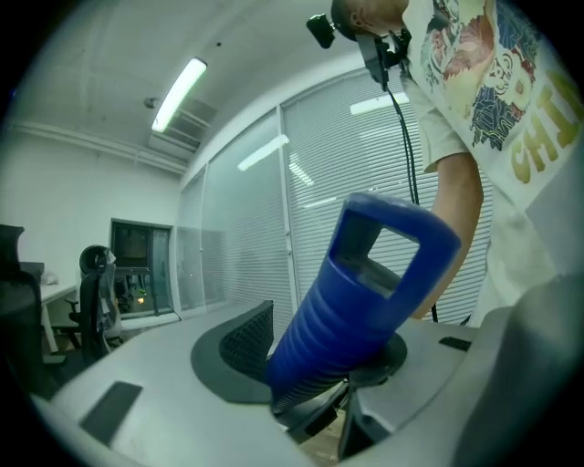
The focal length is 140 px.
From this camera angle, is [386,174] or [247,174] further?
[247,174]

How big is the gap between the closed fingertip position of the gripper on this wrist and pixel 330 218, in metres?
0.726

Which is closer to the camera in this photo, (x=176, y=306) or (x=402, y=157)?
(x=402, y=157)

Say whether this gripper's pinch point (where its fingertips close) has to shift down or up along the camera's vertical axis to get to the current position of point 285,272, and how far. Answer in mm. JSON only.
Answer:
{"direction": "down", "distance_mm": 203}

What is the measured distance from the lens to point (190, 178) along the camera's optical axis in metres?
2.155

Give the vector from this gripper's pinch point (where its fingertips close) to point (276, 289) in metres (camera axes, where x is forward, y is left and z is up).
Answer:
(0.815, 0.139, -0.338)

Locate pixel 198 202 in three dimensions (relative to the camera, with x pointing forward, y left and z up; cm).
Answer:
(178.0, 144.3, 47.7)

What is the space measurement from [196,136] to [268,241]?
126.24 inches

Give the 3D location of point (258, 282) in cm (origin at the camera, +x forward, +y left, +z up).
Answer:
(101.6, 28.5, -37.5)

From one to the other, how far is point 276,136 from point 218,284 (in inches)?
61.99

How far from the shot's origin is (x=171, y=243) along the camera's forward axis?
8.153 feet

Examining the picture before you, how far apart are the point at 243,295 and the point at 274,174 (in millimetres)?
1047

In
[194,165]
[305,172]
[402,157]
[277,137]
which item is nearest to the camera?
[402,157]

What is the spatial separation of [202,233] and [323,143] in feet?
5.627

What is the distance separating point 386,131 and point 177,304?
3.942m

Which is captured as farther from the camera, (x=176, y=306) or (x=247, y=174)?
(x=176, y=306)

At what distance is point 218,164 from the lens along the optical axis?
5.180 feet

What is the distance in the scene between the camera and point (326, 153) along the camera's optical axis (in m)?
0.839

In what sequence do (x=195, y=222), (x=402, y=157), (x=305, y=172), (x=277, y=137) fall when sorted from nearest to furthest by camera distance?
(x=402, y=157), (x=305, y=172), (x=277, y=137), (x=195, y=222)

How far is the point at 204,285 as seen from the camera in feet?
4.847

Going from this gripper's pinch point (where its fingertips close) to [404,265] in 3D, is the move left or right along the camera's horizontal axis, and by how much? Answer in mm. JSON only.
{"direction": "right", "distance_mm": 530}

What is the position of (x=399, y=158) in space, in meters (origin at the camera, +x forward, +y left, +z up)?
(0.605, -0.577, 0.424)

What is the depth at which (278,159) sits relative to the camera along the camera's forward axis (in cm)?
102.9

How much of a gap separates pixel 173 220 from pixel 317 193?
3218 millimetres

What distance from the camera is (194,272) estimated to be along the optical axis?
5.481 ft

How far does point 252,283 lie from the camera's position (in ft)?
3.448

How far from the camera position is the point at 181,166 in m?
2.298
